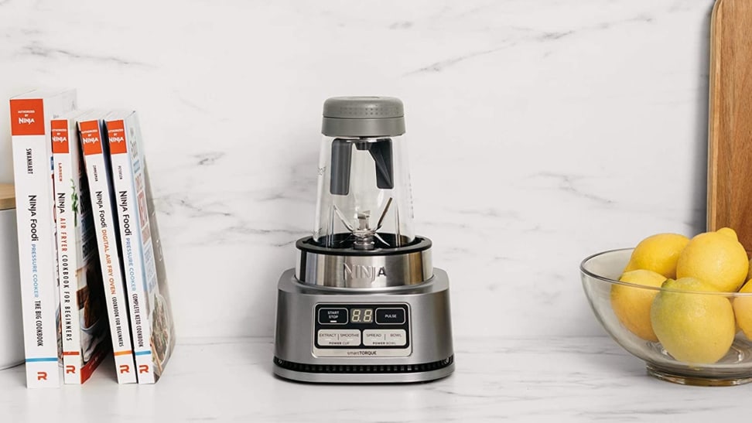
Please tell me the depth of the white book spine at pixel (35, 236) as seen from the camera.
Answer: 116 centimeters
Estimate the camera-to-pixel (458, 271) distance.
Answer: 132 centimeters
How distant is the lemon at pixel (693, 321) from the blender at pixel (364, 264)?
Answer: 29 centimeters
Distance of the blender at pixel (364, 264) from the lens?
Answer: 118 centimeters
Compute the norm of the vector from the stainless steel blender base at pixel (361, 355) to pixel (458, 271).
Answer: 19 centimeters
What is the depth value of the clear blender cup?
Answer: 125 centimeters
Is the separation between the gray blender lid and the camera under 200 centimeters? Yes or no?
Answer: yes
